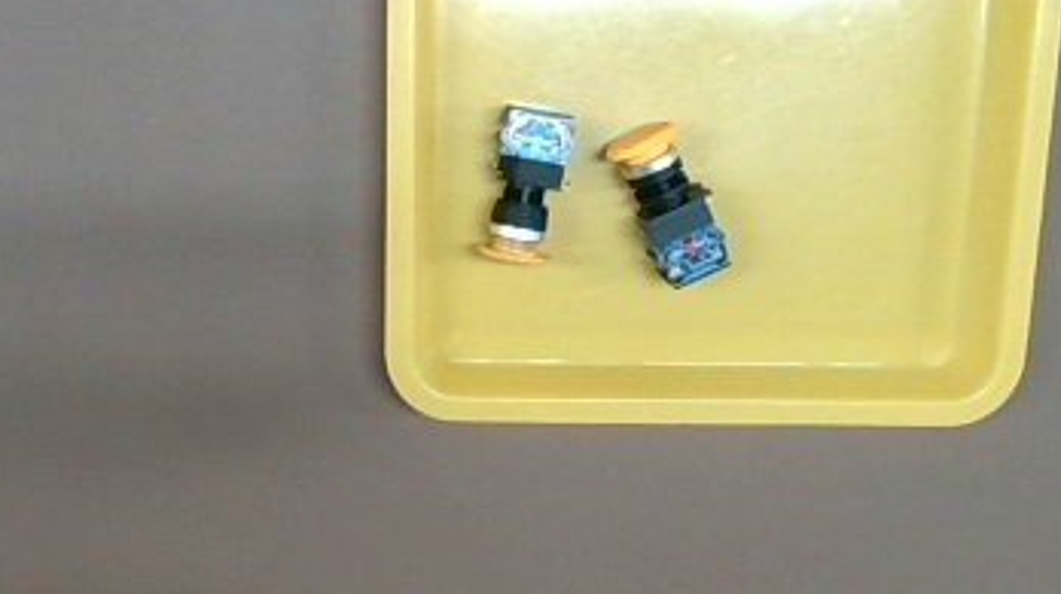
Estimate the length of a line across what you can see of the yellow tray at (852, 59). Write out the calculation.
Real span ≈ 33.5 cm
Edge pixels: (389, 161), (1045, 166)
Span in the image = √((1045 − 389)² + (166 − 161)²) = 656 px
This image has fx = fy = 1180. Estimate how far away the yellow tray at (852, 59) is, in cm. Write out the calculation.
Depth = focal length × real span ÷ span in the image = 1180 × 33.5 ÷ 656 = 60.3 cm
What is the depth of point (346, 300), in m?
0.639
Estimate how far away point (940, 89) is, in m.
0.615
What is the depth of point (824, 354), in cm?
64.2
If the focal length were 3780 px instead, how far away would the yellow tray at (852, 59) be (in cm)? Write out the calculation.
Depth = focal length × real span ÷ span in the image = 3780 × 33.5 ÷ 656 = 193.0 cm
